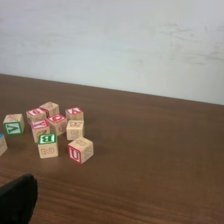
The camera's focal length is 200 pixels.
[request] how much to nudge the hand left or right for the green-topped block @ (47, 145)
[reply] left by 14.8 centimeters
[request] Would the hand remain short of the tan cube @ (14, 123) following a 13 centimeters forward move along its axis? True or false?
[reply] true
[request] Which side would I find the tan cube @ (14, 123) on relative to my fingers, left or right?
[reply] left
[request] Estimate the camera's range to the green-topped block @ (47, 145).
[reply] about 34.8 centimeters
